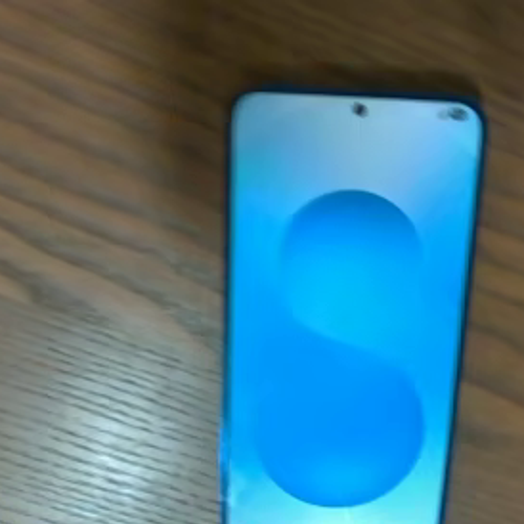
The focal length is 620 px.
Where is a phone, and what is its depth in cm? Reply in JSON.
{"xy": [354, 163], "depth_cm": 17.9}
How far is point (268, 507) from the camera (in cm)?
20.5
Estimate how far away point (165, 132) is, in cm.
18.2
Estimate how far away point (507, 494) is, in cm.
22.0
